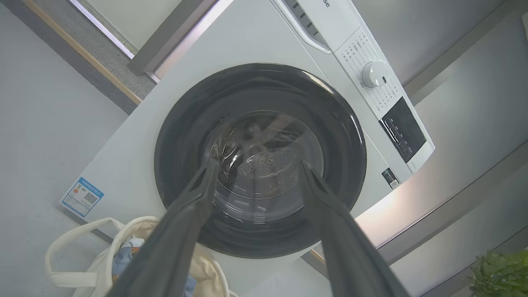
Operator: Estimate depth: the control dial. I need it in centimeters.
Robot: 42.4
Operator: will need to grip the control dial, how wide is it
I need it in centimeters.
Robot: 6.3
